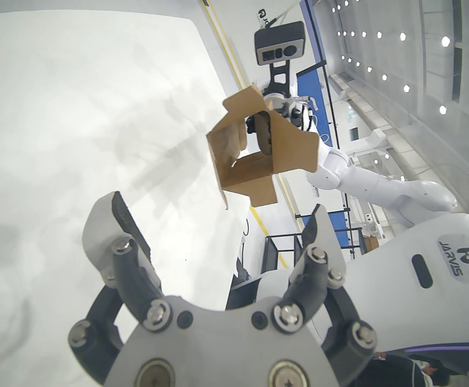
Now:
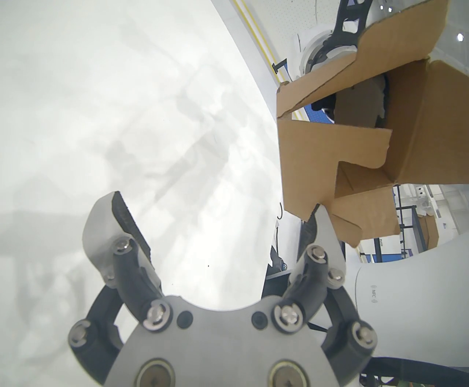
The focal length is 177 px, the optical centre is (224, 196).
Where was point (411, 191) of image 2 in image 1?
[360, 218]
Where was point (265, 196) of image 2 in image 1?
[234, 202]
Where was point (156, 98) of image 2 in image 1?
[149, 104]
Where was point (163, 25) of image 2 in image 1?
[160, 46]
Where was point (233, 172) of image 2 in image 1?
[208, 177]
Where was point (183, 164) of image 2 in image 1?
[168, 162]
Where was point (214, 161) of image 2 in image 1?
[193, 164]
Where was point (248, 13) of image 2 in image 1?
[228, 44]
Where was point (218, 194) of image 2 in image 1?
[195, 193]
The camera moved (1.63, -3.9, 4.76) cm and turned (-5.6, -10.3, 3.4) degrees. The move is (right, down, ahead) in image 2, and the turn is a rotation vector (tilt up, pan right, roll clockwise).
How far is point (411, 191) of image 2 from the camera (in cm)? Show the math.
Same point in image 1: (360, 218)
Lens distortion: too large to triangulate
Depth by eye ≈ 326.4 cm
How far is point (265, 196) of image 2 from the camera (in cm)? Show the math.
Same point in image 1: (234, 202)
Lens distortion: small
Corrected for the turn = (234, 202) rotated by (5.6, 10.3, -3.4) degrees = (266, 183)
Disparity in y = 183 − 196 = -13 px
Pixels from centre = 183 − 196 = -13 px
Depth = (focal length × move down − pixels from centre × move ahead) ÷ disparity = (177 × (-3.9) − (-13) × 4.76) ÷ (-13) = (-690.3 − (-61.88)) ÷ (-13) = -628.42 ÷ (-13) = 48.3 cm
